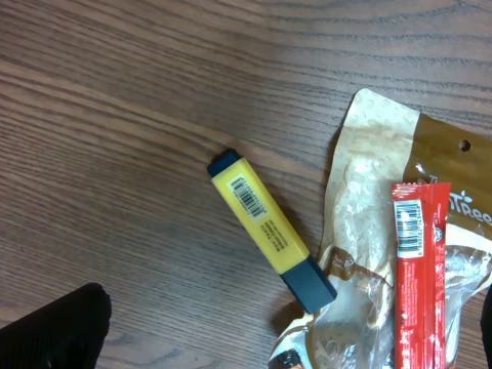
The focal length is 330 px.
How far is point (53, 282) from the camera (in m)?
0.233
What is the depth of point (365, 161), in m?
0.199
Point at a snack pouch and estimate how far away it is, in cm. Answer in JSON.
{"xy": [399, 147], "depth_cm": 20.3}
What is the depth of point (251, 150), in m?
0.216
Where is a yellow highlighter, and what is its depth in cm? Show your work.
Position in the image: (237, 182)
Edges: (219, 156), (322, 306)
Apparent size = sqrt((322 - 219)^2 + (306 - 156)^2) = 182 px
Physical size: about 11.6 cm
Depth = focal length * physical size / apparent size = 330 * 11.6 / 182 = 21.0 cm
